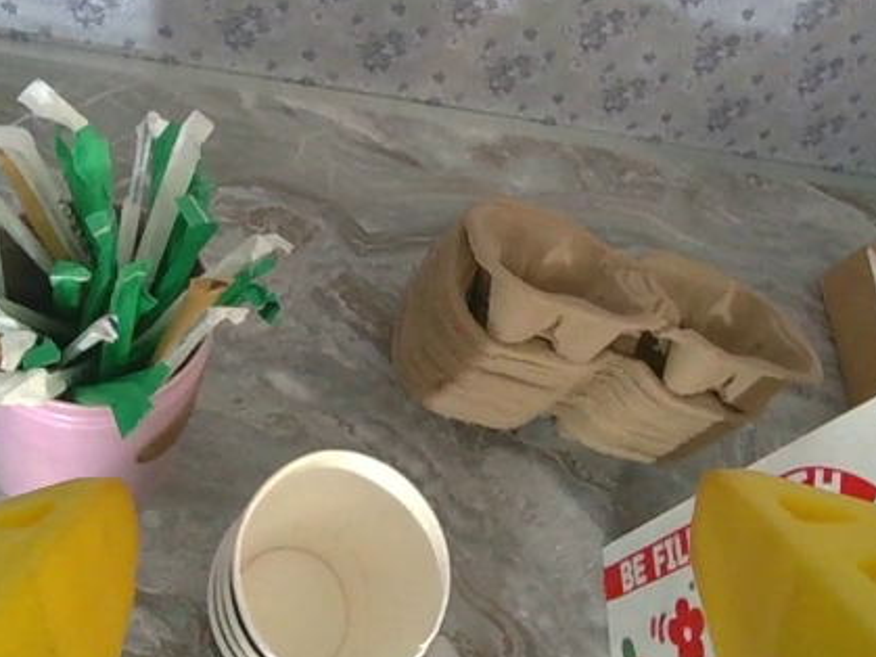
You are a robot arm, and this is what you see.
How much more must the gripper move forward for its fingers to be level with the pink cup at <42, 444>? Something like 8.0in.
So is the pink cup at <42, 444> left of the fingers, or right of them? Left for the pink cup at <42, 444>.
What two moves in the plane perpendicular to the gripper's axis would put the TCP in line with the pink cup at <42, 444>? Go 6.2in left and 6.8in down.
